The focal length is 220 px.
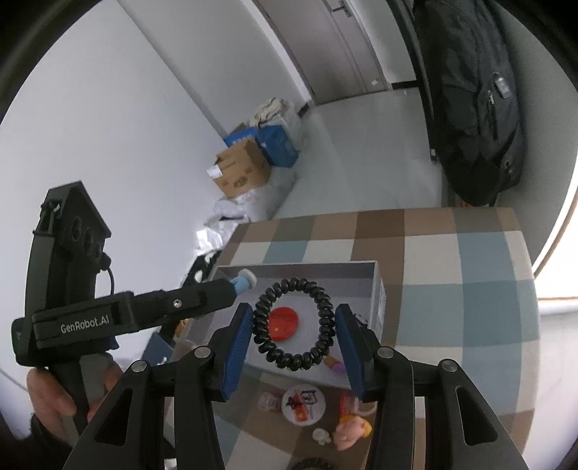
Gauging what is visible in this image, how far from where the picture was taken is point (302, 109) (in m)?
2.003

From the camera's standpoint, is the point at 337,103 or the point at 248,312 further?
the point at 337,103

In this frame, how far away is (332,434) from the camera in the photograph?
13.8cm

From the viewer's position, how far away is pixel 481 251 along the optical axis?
0.558ft

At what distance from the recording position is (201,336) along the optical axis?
0.217 metres

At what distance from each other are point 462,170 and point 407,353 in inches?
14.26

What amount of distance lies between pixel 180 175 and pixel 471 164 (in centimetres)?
115.9

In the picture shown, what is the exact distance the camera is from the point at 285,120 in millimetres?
1254

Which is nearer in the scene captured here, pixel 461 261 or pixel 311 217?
pixel 461 261

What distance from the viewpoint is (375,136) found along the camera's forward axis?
1.181 metres

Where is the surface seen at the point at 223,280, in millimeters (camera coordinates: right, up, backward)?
(-43, -17, -130)

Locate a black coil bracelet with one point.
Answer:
(322, 307)

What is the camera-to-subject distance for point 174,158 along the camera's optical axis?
93.8 cm

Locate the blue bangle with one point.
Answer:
[241, 282]

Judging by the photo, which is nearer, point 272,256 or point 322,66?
point 272,256

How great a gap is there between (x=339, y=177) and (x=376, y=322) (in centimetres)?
103.3

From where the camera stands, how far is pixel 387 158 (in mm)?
1004

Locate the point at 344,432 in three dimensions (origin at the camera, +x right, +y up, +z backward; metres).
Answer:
(0.038, -0.135, -0.123)

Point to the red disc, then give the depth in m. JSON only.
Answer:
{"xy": [284, 323], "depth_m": 0.229}

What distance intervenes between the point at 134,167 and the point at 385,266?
3.492ft
